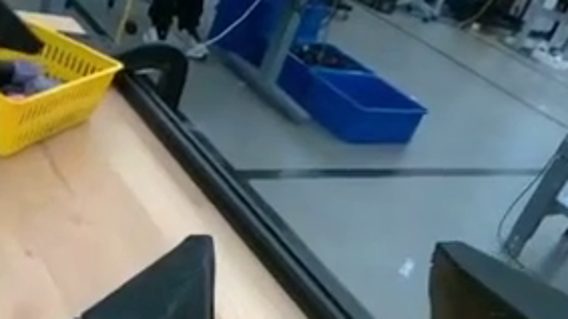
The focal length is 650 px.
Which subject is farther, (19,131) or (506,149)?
(506,149)

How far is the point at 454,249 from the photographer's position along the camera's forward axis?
0.097m

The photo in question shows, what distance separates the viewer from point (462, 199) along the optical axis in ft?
10.060

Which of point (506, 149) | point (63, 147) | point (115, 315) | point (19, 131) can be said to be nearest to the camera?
point (115, 315)

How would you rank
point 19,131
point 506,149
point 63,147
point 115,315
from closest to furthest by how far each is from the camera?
1. point 115,315
2. point 19,131
3. point 63,147
4. point 506,149

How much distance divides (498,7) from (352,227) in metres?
3.420

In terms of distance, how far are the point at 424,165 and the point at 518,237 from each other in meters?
0.683

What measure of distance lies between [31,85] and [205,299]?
0.512m

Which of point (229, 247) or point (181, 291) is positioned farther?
point (229, 247)

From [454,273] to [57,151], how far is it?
1.581 feet

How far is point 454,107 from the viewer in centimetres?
429.5

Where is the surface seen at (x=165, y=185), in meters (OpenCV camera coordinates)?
(-0.101, 0.022, 0.542)

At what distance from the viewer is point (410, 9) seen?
17.605 ft

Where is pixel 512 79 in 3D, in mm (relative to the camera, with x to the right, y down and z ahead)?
(1750, -617, 5009)

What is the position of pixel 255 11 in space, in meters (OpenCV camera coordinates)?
(-0.156, -0.811, 3.510)

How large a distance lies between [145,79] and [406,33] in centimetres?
493.6

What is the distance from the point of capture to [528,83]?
16.236 feet

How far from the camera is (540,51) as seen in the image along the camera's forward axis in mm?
5123

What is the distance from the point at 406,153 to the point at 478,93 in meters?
1.683

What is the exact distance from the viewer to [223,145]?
8.866 feet

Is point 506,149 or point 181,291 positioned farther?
point 506,149

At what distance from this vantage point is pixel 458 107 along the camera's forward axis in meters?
4.326

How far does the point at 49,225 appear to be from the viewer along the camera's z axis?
0.440 metres
